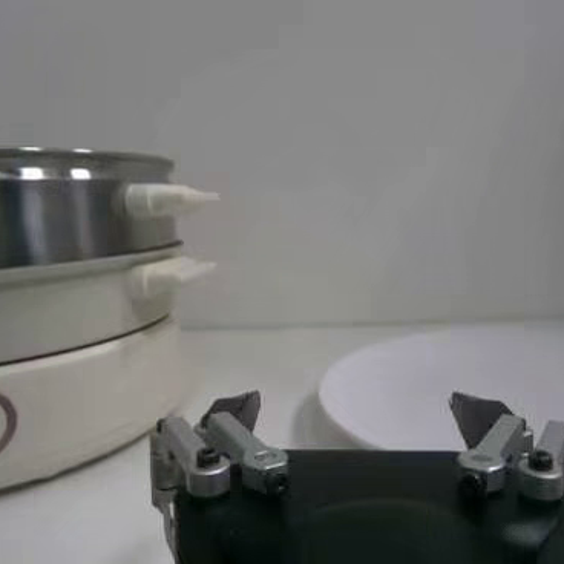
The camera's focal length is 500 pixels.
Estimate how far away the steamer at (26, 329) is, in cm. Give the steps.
True size ≈ 21.4 cm
Endpoints: (26, 147), (26, 482)
Apparent size = 482 − 147 = 335 px
Distance from the camera = focal length × true size / apparent size = 500 × 21.4 / 335 = 31.9 cm
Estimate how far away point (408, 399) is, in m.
0.428
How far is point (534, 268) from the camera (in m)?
0.684
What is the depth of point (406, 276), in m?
0.688
